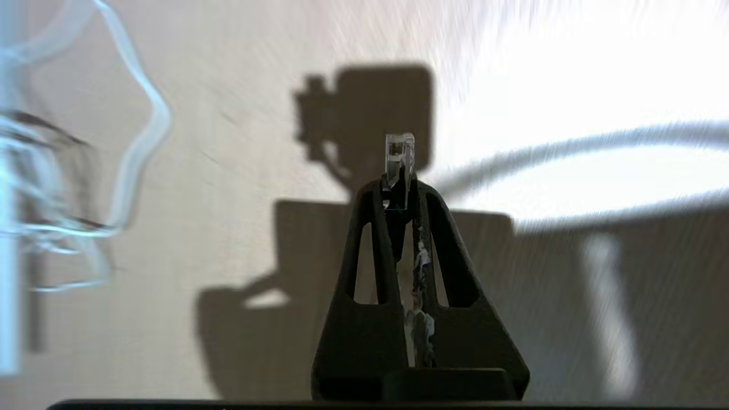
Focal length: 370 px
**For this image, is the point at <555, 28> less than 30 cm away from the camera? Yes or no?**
yes

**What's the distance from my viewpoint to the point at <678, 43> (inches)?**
5.5

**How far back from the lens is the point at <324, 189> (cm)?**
19.7

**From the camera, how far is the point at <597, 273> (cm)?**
16.1

